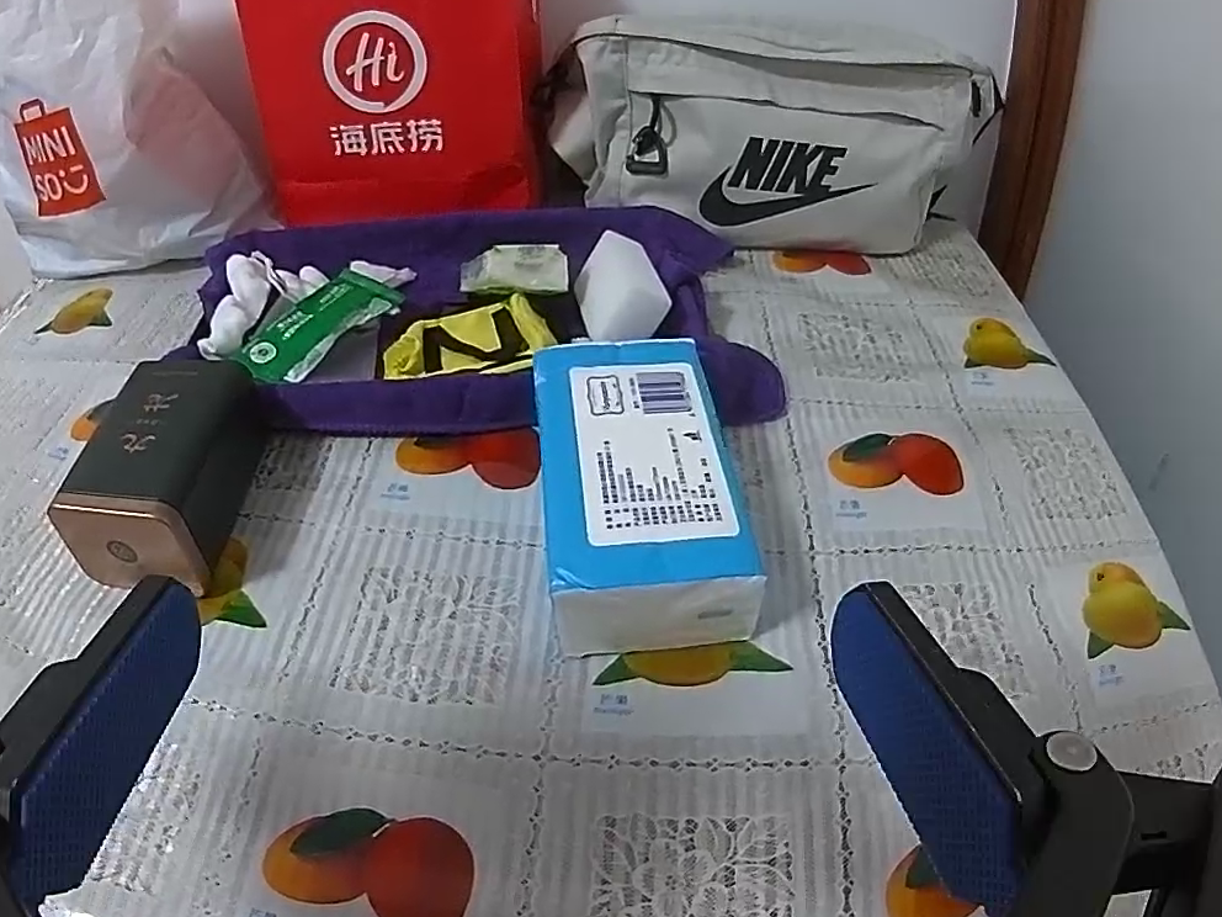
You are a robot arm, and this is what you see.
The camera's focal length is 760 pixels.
Suppose the image is rotated 180 degrees. Which of the blue tissue pack at 644,480 or the grey Nike pouch would end up nearer the bottom edge?
1. the grey Nike pouch
2. the blue tissue pack
=> 1
If you covered the left half of this photo with your hand, would most of the dark tin box at 158,473 still be visible?
1. no
2. yes
=> 1
Putting the grey Nike pouch and the small pale packet at 517,270 in a lunchbox without changing their sideways order in the image, on which side does the grey Nike pouch end up: right or left?
1. left
2. right
=> 2
Would pulling the white Miniso bag at 90,110 to the left bring it closer to the centre of the photo?
1. no
2. yes
=> 1
Pulling the dark tin box at 158,473 toward the side edge of the photo it's farthest from: left or right?
1. left
2. right
=> 2
